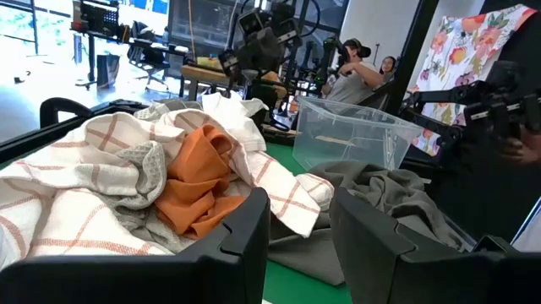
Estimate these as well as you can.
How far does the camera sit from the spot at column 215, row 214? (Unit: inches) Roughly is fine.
14 inches
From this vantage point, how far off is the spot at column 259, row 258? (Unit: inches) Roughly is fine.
3 inches
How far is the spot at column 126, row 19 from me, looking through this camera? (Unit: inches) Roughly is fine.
137 inches
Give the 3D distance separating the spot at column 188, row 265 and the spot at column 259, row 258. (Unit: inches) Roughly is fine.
2 inches
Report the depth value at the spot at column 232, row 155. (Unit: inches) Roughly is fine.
15 inches
